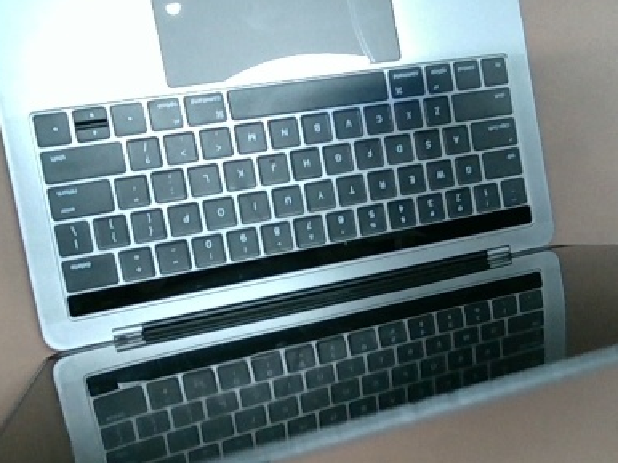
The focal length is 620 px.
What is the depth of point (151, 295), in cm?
32.1
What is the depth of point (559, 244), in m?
0.389
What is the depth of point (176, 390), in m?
0.217
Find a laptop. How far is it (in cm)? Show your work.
Position in the image: (268, 117)
Edges: (5, 150), (528, 63)
Span in the image = sqrt((528 - 5)**2 + (150 - 63)**2) = 530 px
Physical span ~ 30.2 cm
Depth = focal length * physical span / span in the image = 620 * 30.2 / 530 = 35.3 cm
